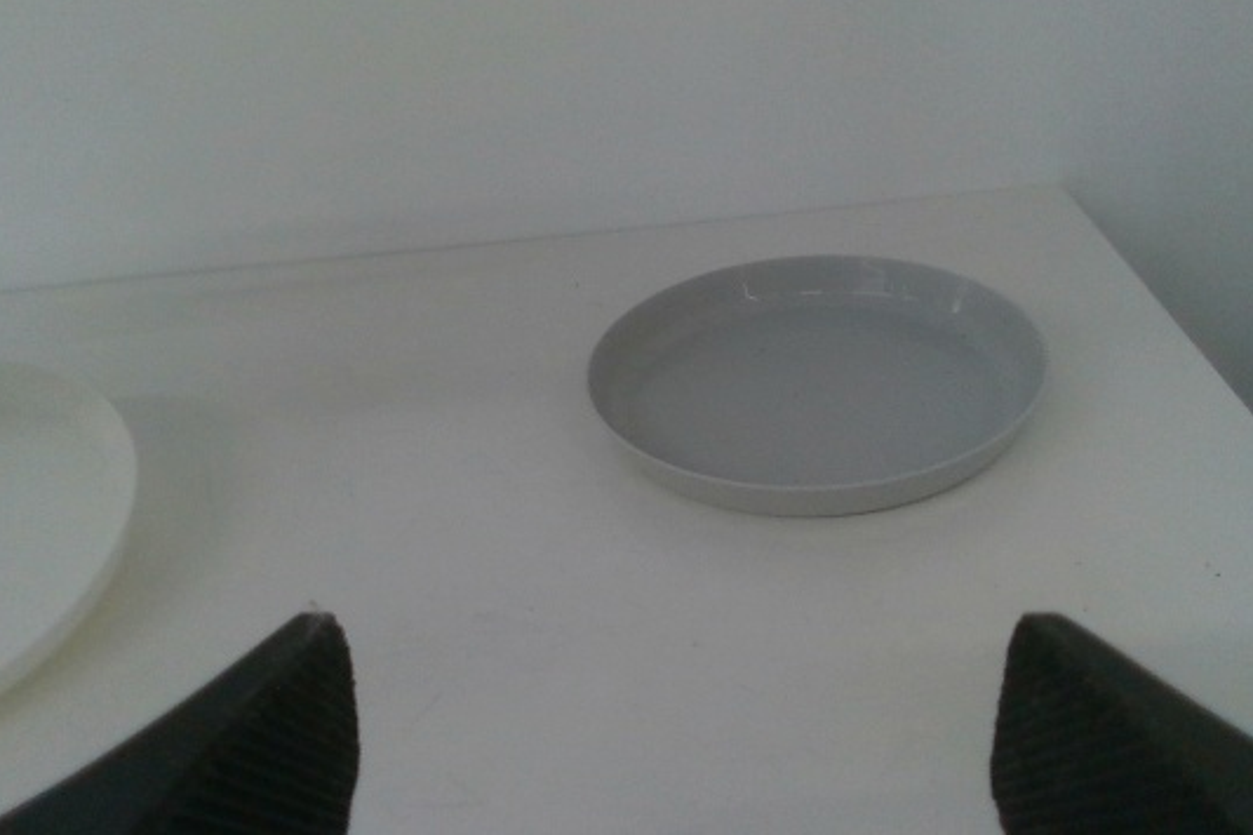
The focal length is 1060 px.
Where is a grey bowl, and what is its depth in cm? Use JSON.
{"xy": [821, 375], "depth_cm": 45.6}
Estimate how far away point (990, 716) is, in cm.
30.5
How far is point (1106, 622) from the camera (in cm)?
32.8
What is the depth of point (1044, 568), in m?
0.352
